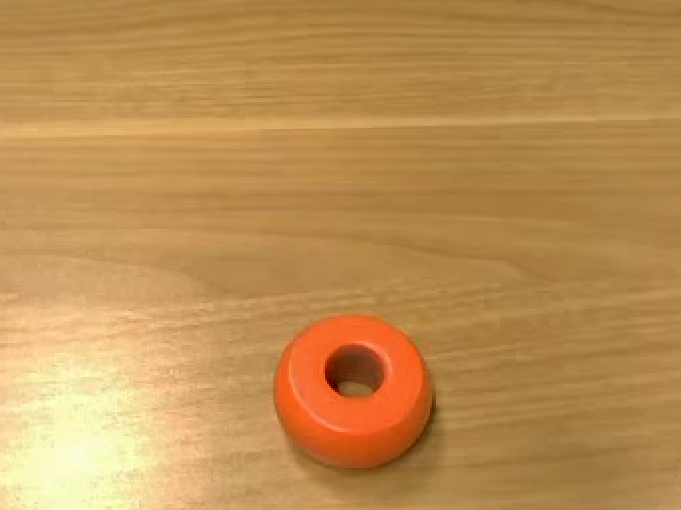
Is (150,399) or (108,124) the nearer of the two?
(150,399)

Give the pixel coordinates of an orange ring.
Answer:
(357,441)

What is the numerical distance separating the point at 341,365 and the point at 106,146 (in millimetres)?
133

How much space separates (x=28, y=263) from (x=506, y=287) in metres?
0.156

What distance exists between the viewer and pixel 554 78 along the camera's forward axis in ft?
1.083

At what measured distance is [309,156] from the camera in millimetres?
291

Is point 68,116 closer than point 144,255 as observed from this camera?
No

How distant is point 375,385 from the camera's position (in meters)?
0.220

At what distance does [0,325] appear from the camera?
23.6 cm

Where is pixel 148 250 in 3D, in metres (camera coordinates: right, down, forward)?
(-0.064, -0.002, 0.258)

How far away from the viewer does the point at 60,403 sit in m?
0.221

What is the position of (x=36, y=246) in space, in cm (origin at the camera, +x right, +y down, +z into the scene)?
(-10.1, -0.3, 25.7)

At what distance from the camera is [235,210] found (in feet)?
0.892

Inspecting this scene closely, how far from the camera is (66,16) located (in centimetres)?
34.2

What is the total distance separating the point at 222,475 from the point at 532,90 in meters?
0.204

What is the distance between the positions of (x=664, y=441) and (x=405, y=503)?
0.077 m

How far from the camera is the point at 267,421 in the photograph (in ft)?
0.726

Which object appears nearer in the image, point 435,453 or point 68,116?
point 435,453
